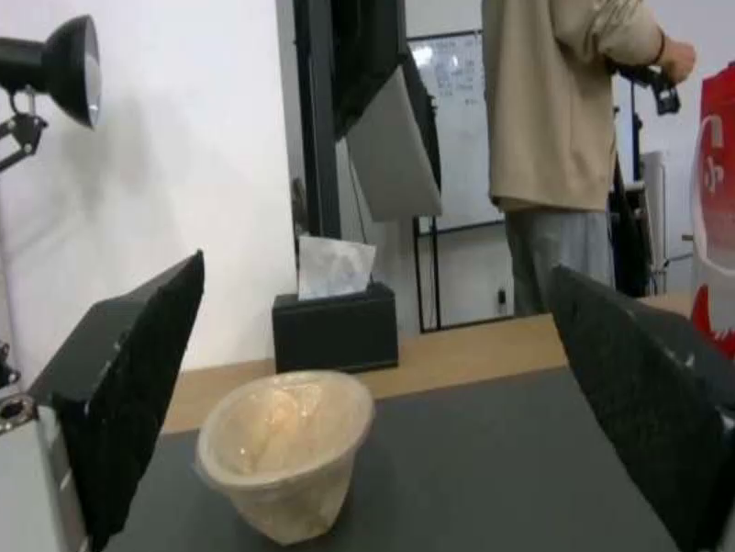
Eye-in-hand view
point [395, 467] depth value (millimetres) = 452
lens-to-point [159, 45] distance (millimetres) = 795
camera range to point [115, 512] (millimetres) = 82
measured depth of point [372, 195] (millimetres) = 2211
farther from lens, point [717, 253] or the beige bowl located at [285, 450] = point [717, 253]
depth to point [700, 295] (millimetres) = 613
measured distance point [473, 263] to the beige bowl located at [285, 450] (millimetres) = 2829
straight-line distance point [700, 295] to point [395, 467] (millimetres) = 462
